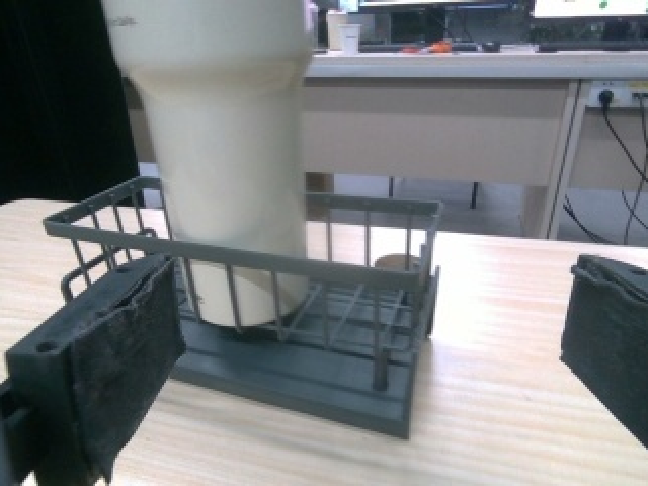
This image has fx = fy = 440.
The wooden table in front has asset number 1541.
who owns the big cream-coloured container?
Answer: can't tell from the photo
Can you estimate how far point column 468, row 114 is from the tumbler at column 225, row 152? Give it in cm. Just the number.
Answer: 147.4
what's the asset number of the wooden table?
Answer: asset number 1541
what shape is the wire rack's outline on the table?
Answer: rectangular
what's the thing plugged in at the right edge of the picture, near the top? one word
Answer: plug
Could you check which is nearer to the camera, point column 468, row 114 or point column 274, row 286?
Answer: point column 274, row 286
